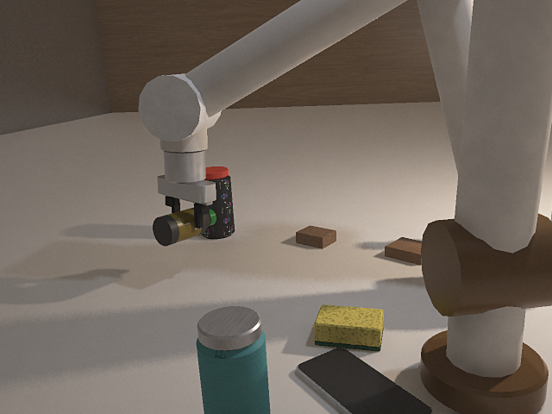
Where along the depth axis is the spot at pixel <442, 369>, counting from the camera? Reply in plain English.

The photo places the spot at pixel <442, 369> at a depth of 53.9 centimetres.

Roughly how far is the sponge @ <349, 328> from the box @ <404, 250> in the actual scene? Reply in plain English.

A string stretched from the sponge @ <349, 328> to the box @ <404, 250> would measure 31.4 centimetres.

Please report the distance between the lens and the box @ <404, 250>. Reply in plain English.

Along the camera's viewing axis, the box @ <404, 250> is 91.0 centimetres out.

